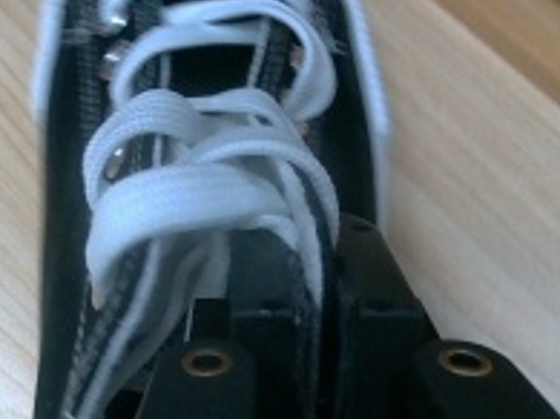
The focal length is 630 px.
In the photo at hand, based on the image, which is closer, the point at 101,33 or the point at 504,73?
the point at 101,33

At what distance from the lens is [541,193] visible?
19.3 cm

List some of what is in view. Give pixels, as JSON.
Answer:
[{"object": "sneaker", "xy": [205, 110]}]

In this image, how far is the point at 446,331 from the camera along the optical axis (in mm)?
175

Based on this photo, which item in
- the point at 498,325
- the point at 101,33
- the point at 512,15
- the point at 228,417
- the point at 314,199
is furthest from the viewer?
the point at 512,15

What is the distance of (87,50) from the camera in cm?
13.6

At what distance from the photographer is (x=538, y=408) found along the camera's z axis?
0.07m

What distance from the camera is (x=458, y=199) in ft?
0.62

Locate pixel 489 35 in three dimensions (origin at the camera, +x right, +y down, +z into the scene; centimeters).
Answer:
(6.7, -5.5, 20.7)

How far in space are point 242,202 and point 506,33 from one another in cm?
14.4

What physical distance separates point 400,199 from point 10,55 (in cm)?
12.7

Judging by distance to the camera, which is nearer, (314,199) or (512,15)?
(314,199)

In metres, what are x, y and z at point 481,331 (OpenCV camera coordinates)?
(0.056, 0.034, 0.176)

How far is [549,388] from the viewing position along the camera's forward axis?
173mm

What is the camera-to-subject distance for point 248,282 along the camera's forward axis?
0.09m

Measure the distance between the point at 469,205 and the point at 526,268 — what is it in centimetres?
2.4

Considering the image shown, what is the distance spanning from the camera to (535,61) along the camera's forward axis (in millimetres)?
202

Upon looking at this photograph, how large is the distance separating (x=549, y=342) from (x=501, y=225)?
3.6cm
